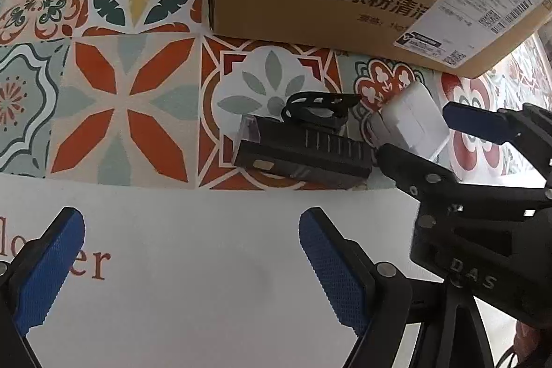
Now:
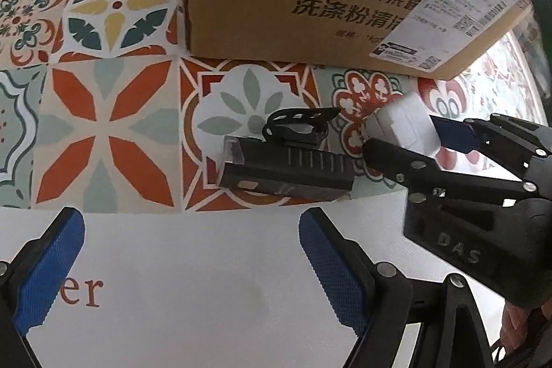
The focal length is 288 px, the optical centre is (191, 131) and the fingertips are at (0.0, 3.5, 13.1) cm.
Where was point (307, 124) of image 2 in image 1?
[327, 109]
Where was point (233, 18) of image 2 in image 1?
out of view
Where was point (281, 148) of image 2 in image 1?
[299, 130]
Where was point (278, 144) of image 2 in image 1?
[296, 125]
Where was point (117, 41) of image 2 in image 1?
[141, 18]
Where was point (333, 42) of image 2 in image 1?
[357, 27]
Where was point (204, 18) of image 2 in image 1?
out of view
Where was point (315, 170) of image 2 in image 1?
[332, 154]
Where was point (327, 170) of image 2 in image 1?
[344, 156]
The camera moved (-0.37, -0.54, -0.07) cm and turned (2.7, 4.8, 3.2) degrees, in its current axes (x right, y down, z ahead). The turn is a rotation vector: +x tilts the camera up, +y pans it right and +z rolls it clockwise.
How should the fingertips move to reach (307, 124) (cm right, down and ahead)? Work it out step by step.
Match in image 1: (327, 109)
Lens distortion: too large to triangulate
Depth by eye ≈ 15.9 cm
Right of the camera ≈ 6.8 cm
Down from the camera ≈ -0.4 cm
Offset = (right, down, depth) - fingertips = (6.8, -0.4, 15.9) - (0.0, 3.5, 13.1) = (6.8, -3.9, 2.8) cm
Would the fingertips close on that exact spot? no
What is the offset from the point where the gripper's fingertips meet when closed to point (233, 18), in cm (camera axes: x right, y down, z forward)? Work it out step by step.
Match in image 1: out of view, so can't triangulate
Depth by eye ≈ 13.9 cm
Right of the camera ≈ 2.2 cm
Down from the camera ≈ -5.8 cm
Offset = (right, down, depth) - fingertips = (2.2, -5.8, 13.9) - (0.0, 3.5, 13.1) = (2.2, -9.3, 0.8) cm
Would the fingertips close on that exact spot? no
